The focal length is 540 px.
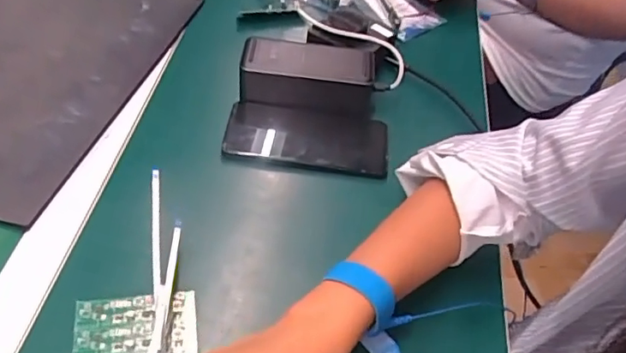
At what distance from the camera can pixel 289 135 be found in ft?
1.69

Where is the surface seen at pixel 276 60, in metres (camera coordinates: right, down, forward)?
(-0.036, -0.109, 0.522)

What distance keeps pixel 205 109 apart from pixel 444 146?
0.25 meters

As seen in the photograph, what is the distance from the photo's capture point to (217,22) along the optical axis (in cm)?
63.2

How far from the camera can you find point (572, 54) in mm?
901

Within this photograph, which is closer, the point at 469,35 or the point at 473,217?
the point at 473,217

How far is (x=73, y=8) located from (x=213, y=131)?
0.23 m

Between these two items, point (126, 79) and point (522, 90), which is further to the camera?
point (522, 90)

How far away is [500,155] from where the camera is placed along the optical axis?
392 mm

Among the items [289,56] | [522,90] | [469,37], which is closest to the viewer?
[289,56]

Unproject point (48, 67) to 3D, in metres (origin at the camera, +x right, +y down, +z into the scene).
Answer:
(-0.269, -0.110, 0.549)

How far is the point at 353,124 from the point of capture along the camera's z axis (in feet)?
1.78

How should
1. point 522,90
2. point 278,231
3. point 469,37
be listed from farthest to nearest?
point 522,90 → point 469,37 → point 278,231

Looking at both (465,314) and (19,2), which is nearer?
(465,314)

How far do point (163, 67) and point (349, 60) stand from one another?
195 mm

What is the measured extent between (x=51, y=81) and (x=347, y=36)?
0.30 meters

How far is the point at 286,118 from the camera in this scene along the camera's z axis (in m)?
0.53

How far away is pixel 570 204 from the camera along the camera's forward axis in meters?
0.35

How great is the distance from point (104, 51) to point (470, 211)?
412 millimetres

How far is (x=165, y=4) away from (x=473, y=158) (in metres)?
0.41

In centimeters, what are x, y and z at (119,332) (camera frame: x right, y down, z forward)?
(-13.7, 11.1, 37.1)

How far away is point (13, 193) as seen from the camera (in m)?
0.44

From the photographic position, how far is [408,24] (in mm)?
659
